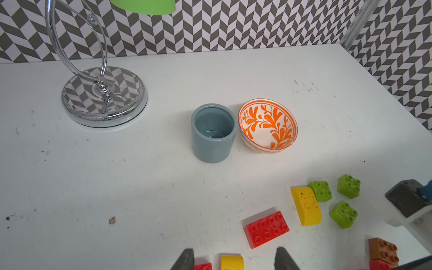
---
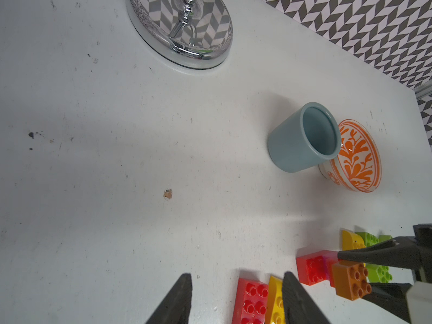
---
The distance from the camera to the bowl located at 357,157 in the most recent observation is 319 mm.
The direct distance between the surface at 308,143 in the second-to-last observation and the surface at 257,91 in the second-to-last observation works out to 179 mm.
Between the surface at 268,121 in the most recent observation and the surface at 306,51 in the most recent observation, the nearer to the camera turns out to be the surface at 268,121 in the most recent observation.
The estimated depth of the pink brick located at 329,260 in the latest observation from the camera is 232 mm.
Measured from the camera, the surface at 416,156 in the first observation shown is 403 mm away.
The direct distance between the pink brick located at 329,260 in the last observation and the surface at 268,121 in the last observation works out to 214 mm.
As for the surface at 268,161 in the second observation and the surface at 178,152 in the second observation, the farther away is the surface at 268,161 in the second observation.
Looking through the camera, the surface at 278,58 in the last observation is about 363 mm away.
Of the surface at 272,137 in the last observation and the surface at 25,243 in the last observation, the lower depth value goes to the surface at 25,243 in the last observation.
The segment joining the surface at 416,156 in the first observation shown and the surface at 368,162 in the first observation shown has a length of 152 mm.
